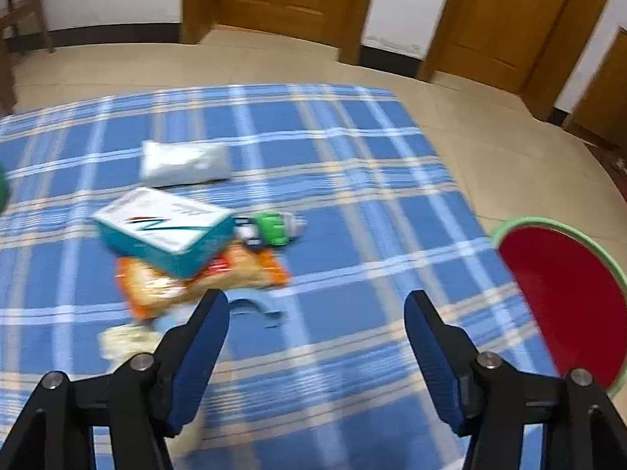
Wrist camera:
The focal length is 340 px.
Operator: Width of the white packet please.
Robot: About 3 cm
Operator: What's nearer the camera in this picture, the white packet or the blue plaid table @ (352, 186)?
Robot: The white packet
Operator: I'm wondering how far the orange snack wrapper @ (197, 282) is from the pale crumpled scrap @ (123, 339).
Robot: About 6 cm
